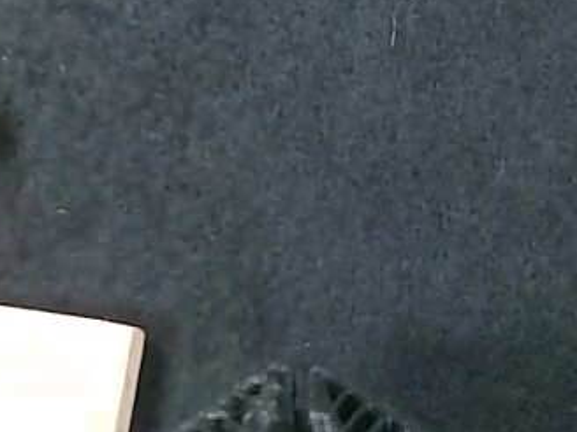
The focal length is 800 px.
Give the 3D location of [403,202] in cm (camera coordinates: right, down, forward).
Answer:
(2.3, -0.3, 15.7)

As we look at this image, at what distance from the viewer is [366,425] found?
11.7 centimetres

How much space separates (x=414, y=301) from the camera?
0.152 meters

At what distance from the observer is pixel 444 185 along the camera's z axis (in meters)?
0.157

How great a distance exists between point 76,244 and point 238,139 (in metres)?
0.037

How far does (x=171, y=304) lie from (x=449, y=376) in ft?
0.180

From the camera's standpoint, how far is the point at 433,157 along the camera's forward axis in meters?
0.159

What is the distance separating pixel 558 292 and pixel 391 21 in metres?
0.064

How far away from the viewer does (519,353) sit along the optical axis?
0.488ft

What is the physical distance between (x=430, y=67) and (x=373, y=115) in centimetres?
1.5

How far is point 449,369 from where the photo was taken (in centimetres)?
14.9

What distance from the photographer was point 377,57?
16.4cm

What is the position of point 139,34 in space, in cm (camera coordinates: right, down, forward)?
(-2.9, -3.6, 16.7)

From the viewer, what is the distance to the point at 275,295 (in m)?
0.154

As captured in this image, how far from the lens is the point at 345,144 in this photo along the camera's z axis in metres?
0.160

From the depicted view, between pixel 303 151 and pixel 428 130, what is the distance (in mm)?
25

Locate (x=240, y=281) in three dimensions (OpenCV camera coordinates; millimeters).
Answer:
(-9, 13, 155)
